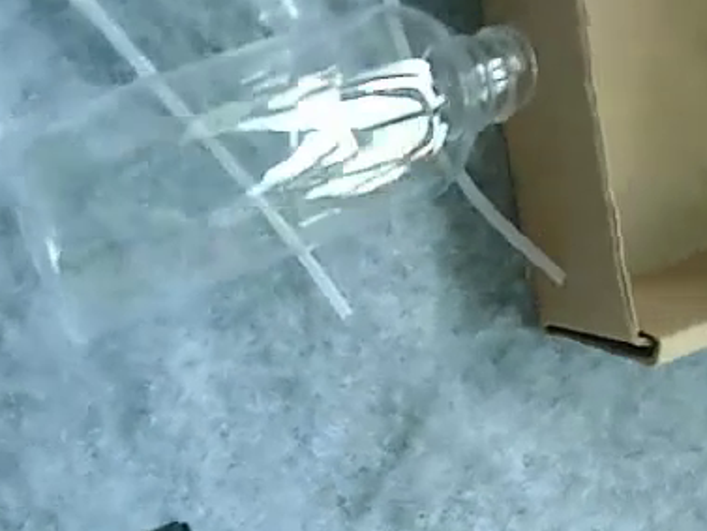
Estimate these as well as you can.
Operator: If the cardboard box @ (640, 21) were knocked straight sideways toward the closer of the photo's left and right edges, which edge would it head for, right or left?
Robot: Right.
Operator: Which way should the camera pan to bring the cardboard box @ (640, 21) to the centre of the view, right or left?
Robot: Right.
